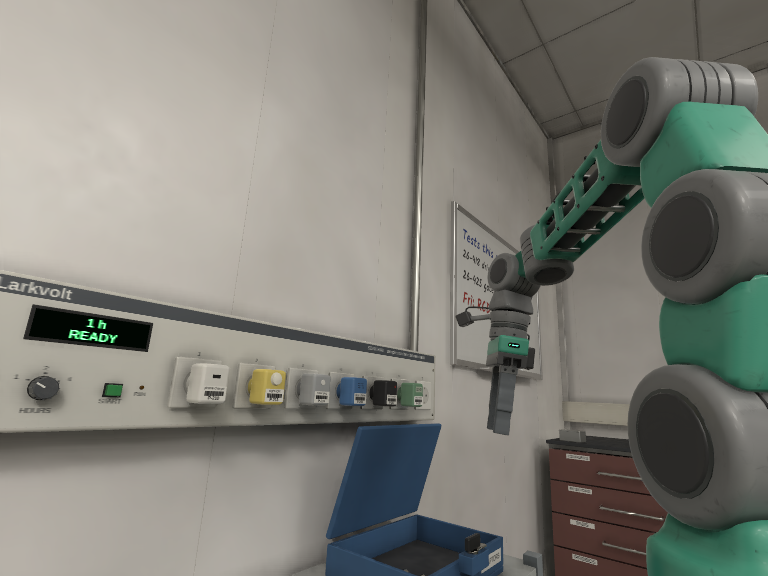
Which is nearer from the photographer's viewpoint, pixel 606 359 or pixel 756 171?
pixel 756 171

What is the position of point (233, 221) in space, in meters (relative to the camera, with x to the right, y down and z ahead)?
(-0.293, -0.129, 0.794)

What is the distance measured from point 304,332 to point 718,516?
662mm

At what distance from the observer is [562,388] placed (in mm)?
2313

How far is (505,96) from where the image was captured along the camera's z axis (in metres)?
2.164

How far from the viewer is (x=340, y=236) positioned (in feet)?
3.370

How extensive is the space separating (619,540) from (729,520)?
1.662 m

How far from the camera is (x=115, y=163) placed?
25.27 inches

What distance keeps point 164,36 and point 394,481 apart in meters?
0.982

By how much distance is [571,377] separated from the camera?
2325 mm

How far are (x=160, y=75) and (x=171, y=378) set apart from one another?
0.525 metres

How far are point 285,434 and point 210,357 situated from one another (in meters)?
0.268

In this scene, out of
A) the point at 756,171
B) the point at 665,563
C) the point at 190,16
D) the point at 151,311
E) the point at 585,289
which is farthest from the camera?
the point at 585,289

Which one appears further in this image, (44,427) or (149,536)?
(149,536)

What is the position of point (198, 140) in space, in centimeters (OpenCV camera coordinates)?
(-34.4, -27.4, 75.7)

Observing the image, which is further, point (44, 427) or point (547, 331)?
point (547, 331)

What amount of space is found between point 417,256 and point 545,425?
130.9cm

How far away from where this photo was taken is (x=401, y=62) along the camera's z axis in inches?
53.77

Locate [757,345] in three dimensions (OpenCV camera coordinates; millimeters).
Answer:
(248, 38, 271)

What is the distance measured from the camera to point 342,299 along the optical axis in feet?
3.298

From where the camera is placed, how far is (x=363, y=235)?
3.605ft

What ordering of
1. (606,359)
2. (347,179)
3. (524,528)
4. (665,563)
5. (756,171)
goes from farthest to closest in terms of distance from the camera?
1. (606,359)
2. (524,528)
3. (347,179)
4. (756,171)
5. (665,563)

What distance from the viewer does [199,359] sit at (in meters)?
0.630
